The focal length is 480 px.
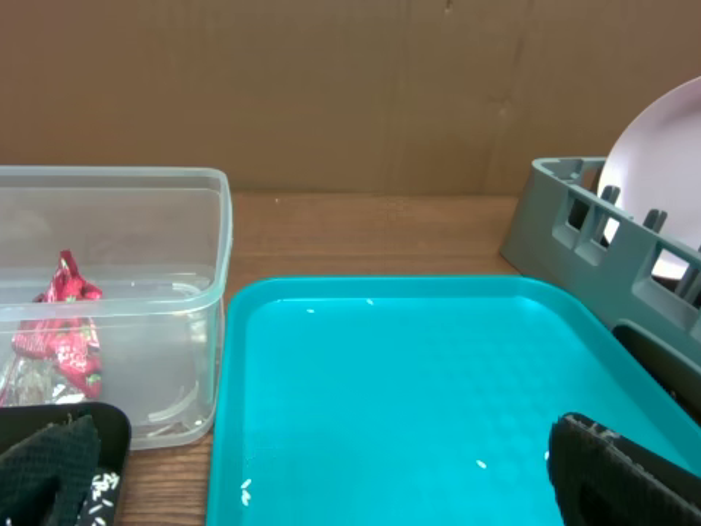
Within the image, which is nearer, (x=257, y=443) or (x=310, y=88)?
(x=257, y=443)

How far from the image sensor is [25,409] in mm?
237

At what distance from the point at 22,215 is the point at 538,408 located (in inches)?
16.11

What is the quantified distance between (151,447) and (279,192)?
1.316 feet

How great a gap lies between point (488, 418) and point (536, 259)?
0.214m

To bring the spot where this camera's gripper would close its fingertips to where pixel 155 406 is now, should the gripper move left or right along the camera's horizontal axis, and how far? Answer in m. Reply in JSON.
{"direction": "left", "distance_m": 0.103}

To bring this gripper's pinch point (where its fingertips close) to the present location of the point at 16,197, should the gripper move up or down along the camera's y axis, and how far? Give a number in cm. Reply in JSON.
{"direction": "up", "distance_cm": 8.4}

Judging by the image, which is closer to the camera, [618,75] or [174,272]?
[174,272]

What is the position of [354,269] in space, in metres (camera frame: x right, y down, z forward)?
(0.003, 0.007, 0.467)

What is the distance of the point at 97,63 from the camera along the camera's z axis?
506 millimetres

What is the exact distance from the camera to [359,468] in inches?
10.69

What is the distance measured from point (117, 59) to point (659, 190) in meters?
0.568

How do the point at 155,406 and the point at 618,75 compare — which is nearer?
the point at 155,406

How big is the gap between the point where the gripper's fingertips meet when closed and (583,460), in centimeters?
4.8

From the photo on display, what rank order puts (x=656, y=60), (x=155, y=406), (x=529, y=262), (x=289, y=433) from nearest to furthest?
(x=155, y=406) < (x=289, y=433) < (x=529, y=262) < (x=656, y=60)

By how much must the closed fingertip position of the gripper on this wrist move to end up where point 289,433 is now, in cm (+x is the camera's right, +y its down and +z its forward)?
(-3.1, 7.0, 19.3)

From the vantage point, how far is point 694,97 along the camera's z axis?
1.392ft

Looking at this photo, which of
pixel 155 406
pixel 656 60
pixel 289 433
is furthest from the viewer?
pixel 656 60

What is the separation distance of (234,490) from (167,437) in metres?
0.052

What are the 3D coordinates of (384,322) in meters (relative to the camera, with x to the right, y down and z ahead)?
(0.028, 0.049, 0.393)

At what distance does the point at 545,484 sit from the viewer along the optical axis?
0.276 metres

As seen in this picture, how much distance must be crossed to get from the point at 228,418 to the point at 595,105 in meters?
0.593

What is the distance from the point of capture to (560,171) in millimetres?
493

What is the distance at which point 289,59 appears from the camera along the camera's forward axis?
53.3cm

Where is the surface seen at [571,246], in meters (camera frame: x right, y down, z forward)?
(0.199, -0.015, 0.437)

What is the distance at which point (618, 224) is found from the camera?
1.316 feet

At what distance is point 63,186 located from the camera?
35.1 centimetres
